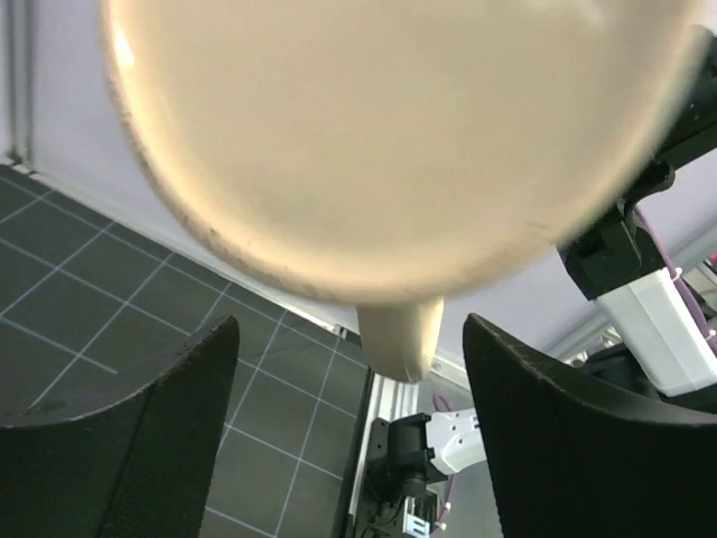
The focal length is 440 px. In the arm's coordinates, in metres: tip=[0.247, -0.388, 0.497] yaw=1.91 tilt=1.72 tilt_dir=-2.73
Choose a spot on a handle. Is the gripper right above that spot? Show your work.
Handle: at (398, 334)
Going straight down, the gripper lands: below the image
Offset right in the image ≈ 0.001 m
Offset up in the image ≈ -0.026 m (measured in the arm's xy plane; from this camera angle, the point appears above the landing spot)
Image right, in the arm's axes = (cos(yaw), sin(yaw)) = (cos(1.91), sin(1.91)) = (-0.333, 0.943)
Image up, in the arm's axes = (-sin(yaw), cos(yaw)) = (-0.943, -0.333)
Move = offset right · image right + offset up · image up = 0.001 · (-0.333, 0.943) + (-0.026) · (-0.943, -0.333) = (0.024, 0.010) m
New position = tip + move = (0.247, -0.388) + (0.024, 0.010) = (0.271, -0.378) m
Distance to move = √(0.024² + 0.010²) = 0.026 m
Lined up (within 0.02 m)? 0.026 ≥ 0.02, so no
